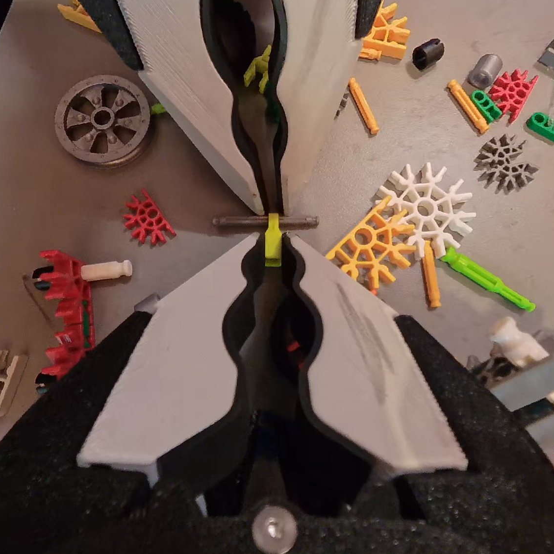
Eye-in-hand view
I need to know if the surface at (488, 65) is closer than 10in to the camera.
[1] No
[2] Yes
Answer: [2] Yes
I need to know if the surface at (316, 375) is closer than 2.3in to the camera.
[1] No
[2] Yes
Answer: [1] No
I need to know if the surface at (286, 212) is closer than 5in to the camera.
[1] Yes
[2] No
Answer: [2] No
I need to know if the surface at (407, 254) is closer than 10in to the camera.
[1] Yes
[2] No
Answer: [1] Yes
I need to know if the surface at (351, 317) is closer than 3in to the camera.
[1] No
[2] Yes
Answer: [1] No
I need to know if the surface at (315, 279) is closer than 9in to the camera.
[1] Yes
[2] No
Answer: [1] Yes
